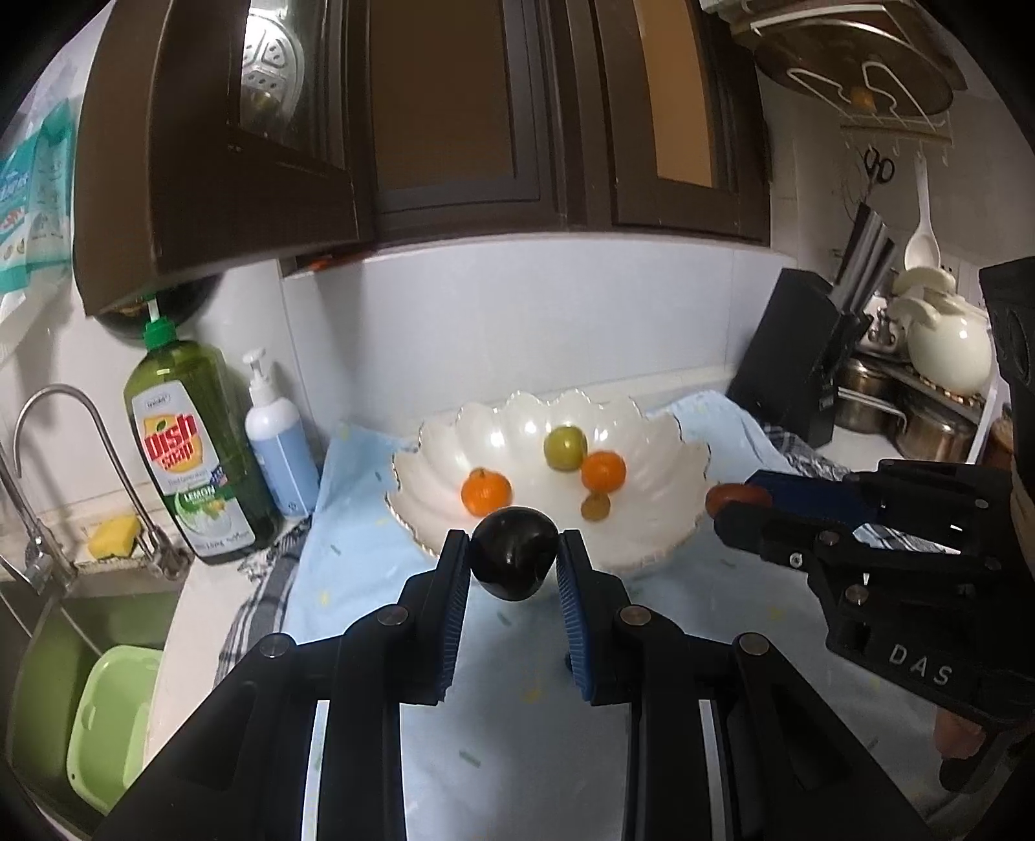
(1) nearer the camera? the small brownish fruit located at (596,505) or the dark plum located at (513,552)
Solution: dark plum
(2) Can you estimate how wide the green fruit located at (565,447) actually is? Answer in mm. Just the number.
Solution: 46
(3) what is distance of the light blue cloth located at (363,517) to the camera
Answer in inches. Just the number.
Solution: 15.2
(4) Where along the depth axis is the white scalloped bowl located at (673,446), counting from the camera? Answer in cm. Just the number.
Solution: 37.5
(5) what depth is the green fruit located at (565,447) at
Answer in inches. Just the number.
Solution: 16.2
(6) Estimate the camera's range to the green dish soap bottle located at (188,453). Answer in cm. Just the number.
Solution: 26.9
